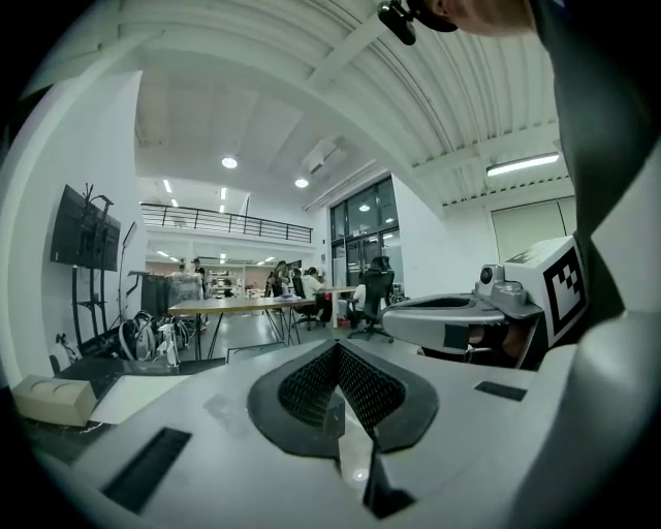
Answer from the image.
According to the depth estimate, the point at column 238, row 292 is 5.61 meters from the camera.
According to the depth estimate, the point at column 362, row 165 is 4.74 meters from the camera.
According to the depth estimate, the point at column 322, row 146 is 4.14 meters from the camera.
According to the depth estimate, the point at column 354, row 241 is 6.05 meters from the camera.
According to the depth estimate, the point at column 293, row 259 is 7.59 meters from the camera.
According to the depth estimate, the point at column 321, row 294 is 3.01 meters from the camera.
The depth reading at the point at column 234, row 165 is 4.06 meters.
